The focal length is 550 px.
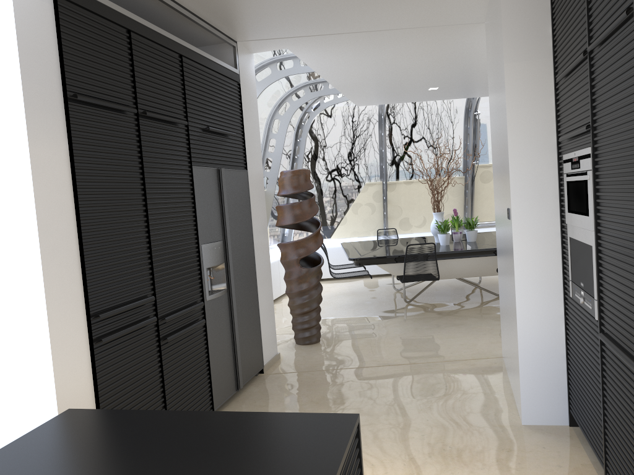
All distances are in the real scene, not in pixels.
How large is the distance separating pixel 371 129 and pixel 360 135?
24 cm

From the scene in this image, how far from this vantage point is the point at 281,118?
8320 mm

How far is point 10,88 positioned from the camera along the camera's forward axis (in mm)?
2354

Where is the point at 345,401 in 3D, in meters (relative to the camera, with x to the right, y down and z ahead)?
(0.21, 1.22, 4.08)

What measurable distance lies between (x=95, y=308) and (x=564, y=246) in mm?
2654

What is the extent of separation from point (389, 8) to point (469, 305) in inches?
165

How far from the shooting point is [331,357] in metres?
5.21

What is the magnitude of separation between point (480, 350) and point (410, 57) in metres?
3.03

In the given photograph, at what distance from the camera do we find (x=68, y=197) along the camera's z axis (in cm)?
258

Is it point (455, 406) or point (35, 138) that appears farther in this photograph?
point (455, 406)

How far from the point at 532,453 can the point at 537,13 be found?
253cm

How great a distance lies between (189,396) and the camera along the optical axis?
357 cm

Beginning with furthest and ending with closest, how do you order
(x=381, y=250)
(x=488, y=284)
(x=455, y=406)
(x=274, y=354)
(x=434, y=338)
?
(x=488, y=284), (x=381, y=250), (x=434, y=338), (x=274, y=354), (x=455, y=406)

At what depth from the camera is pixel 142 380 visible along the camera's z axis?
10.1 feet

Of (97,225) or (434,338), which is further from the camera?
(434,338)

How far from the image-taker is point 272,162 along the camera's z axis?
8417 mm

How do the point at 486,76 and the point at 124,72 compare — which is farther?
the point at 486,76

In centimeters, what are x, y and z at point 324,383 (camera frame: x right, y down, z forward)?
(6, 120, 451)

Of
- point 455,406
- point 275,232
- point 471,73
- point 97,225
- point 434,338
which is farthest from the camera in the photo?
point 275,232

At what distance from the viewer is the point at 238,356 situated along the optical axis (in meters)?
4.33

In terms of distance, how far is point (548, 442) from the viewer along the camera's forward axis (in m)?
3.19

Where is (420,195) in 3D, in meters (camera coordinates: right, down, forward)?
(1.92, -0.79, 10.23)

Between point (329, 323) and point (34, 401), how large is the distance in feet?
14.6
